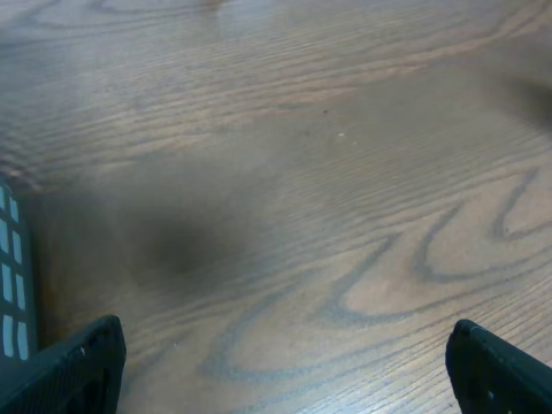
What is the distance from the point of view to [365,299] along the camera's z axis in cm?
34.0

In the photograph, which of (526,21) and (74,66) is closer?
(74,66)

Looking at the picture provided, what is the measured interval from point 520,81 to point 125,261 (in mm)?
527

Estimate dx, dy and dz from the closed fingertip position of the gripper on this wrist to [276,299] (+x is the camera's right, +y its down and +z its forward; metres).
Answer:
(-0.001, 0.049, 0.238)

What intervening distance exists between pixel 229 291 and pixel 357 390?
13.6 cm

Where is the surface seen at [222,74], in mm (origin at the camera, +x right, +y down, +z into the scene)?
(-63, -157, 443)

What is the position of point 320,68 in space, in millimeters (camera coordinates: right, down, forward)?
(55, -171, 459)

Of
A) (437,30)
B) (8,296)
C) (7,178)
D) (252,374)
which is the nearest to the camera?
(8,296)

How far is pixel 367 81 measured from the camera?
0.46 m

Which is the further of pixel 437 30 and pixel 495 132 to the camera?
pixel 437 30

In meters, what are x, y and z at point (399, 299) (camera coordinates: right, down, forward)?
(0.115, 0.086, 0.343)

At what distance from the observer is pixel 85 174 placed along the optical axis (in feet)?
1.23

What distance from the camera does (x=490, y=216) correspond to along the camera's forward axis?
0.39 meters

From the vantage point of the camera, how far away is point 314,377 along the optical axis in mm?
308

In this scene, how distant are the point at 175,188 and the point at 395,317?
0.24 metres

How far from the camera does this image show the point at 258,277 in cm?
34.1

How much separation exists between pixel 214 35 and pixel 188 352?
37.3cm

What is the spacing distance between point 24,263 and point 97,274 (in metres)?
0.05

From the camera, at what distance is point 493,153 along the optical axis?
426 millimetres

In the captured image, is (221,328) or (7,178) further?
(7,178)

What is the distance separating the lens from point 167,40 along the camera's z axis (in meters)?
0.46

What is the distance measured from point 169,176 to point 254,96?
138 mm

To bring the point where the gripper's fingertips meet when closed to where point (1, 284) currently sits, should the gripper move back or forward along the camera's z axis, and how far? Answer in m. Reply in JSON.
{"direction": "forward", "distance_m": 0.155}

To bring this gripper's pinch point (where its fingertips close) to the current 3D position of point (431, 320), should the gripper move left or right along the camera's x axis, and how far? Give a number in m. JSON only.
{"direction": "right", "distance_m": 0.141}

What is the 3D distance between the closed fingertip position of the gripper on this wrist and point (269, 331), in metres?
0.24

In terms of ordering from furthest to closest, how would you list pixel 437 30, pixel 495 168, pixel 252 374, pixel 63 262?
1. pixel 437 30
2. pixel 495 168
3. pixel 63 262
4. pixel 252 374

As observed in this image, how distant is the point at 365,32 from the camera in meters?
0.49
